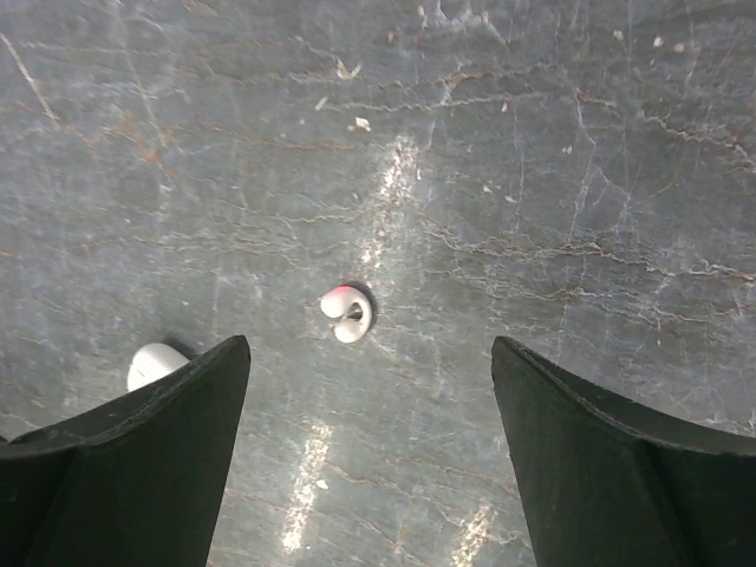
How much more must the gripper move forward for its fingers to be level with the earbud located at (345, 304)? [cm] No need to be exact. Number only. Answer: 6
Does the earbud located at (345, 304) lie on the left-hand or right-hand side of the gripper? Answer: left
